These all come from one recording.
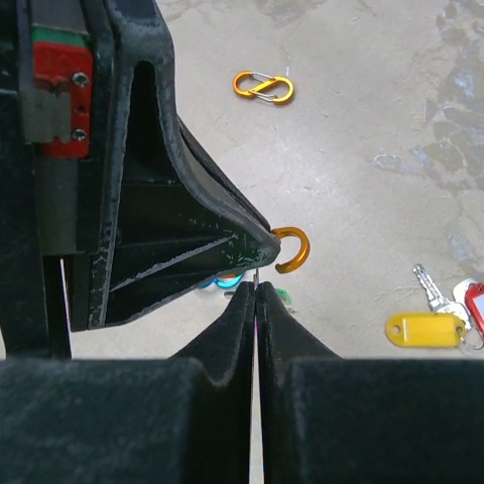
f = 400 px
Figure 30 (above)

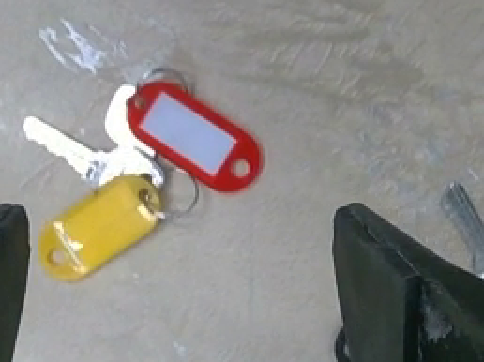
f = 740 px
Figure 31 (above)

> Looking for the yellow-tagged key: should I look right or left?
left
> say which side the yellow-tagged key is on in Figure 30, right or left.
right
